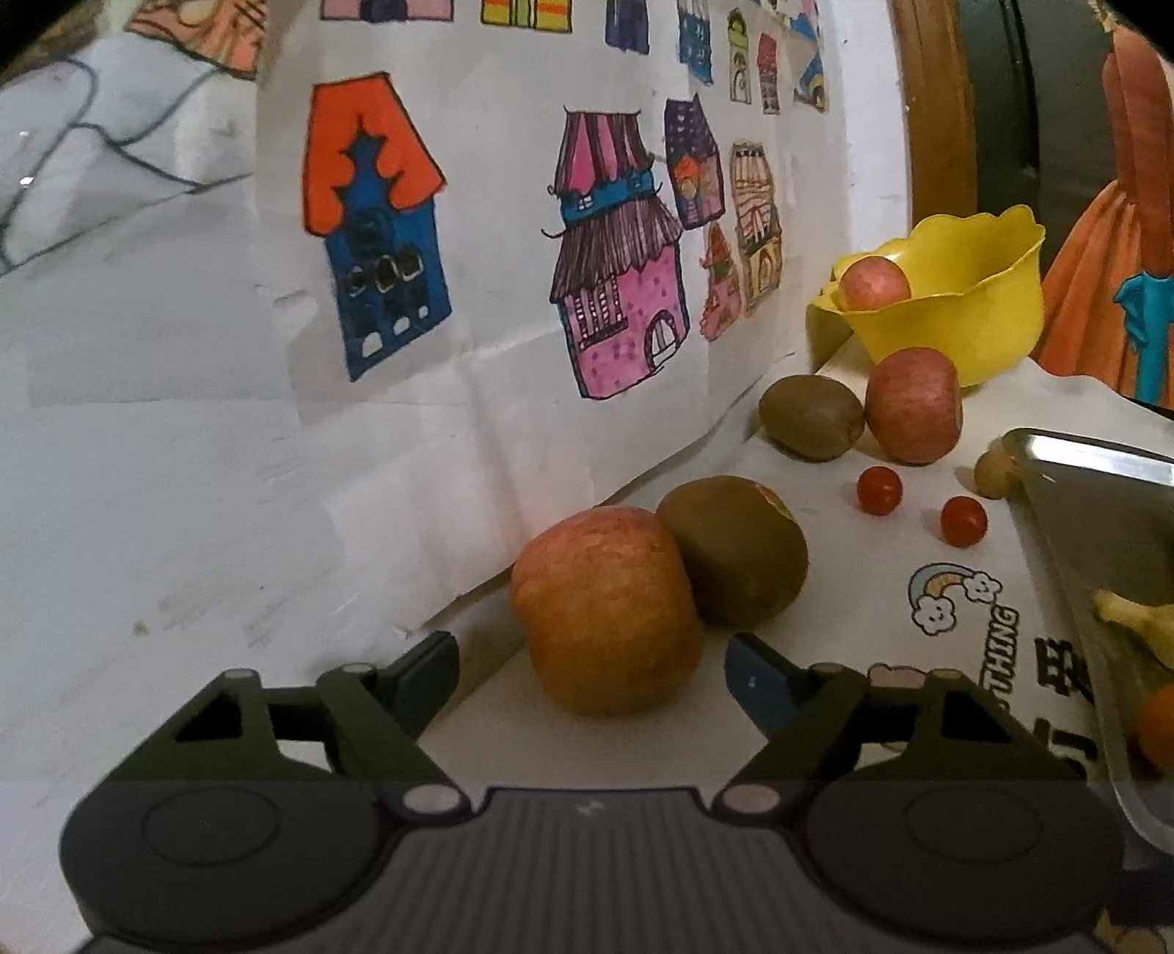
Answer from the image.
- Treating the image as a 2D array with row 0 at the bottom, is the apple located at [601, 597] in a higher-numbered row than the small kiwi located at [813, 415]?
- no
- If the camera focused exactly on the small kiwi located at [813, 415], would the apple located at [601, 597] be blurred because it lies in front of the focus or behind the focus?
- in front of the focus
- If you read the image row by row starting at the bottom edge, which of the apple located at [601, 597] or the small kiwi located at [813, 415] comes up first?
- the apple
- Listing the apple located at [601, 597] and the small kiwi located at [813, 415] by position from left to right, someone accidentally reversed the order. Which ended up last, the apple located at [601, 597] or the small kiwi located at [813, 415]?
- the apple
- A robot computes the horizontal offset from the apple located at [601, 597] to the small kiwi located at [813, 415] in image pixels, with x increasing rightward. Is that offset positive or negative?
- positive
